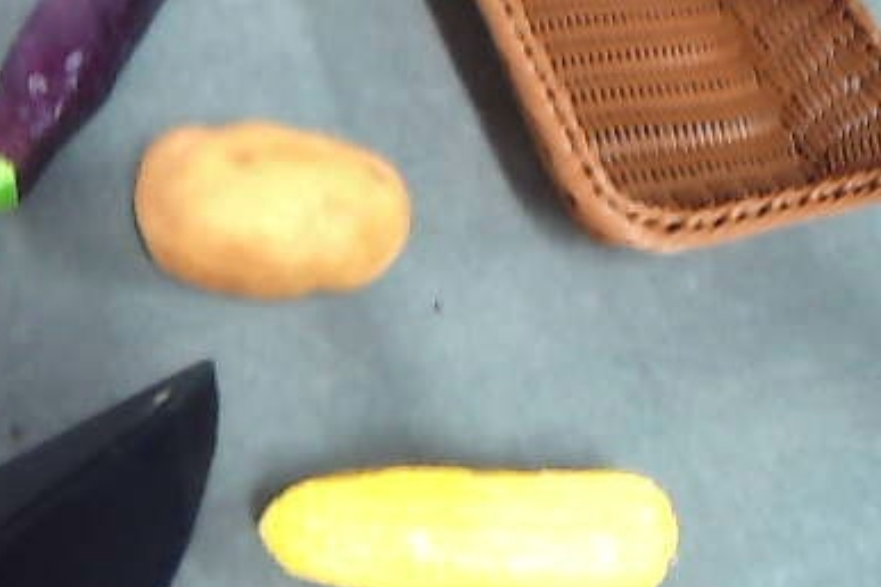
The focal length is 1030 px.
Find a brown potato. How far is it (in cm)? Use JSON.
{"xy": [274, 210], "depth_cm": 34.1}
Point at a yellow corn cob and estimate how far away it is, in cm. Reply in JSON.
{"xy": [467, 538], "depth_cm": 31.8}
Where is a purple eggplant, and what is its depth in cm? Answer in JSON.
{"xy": [78, 44], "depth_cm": 37.0}
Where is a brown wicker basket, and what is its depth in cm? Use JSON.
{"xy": [770, 205], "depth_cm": 40.8}
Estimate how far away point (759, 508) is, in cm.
40.5
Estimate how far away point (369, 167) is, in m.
0.370
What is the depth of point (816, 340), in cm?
46.1
